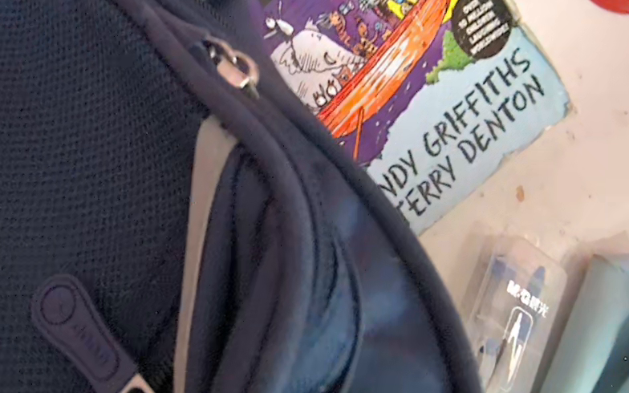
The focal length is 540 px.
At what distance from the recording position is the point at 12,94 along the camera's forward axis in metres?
0.127

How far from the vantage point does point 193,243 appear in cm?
10.7

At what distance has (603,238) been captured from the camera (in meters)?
0.369

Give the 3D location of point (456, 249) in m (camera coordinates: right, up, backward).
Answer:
(0.069, -0.025, -0.313)

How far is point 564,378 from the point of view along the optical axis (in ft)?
1.033

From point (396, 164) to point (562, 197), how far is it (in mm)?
132

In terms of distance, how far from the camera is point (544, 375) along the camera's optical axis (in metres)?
0.327

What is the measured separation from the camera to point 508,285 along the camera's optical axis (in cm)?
30.8

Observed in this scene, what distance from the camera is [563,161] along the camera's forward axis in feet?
1.171

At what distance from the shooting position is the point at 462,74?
28.5 cm

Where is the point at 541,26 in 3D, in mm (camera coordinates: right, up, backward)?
(124, 93, -355)

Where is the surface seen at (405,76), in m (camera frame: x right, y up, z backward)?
(0.039, 0.053, -0.272)

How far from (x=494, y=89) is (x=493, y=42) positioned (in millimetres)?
22

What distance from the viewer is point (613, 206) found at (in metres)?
0.375
